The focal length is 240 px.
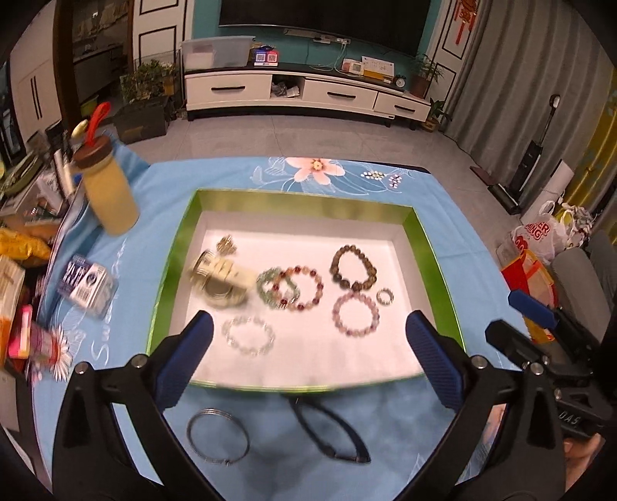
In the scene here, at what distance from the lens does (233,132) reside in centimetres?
137.3

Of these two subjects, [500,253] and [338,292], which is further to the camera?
[500,253]

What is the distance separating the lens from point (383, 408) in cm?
19.8

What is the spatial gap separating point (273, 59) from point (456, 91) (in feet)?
6.455

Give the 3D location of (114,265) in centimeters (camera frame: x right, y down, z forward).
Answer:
(-26.3, 2.9, 24.1)

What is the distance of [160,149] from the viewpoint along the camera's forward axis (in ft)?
3.839

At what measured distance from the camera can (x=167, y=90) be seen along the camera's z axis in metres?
1.239

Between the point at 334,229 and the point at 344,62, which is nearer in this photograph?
the point at 334,229

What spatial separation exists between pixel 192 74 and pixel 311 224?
5.150 ft

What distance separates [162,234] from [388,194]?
394 mm

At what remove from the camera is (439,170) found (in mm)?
1559

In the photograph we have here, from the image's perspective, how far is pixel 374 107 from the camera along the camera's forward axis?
1676 mm

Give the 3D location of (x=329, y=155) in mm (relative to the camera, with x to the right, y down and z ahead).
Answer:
(126, -536, 1361)

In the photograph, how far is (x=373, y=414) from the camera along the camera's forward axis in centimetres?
19.3

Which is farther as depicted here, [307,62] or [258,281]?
[307,62]

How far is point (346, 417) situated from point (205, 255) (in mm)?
214

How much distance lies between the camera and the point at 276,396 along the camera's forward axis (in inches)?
7.66
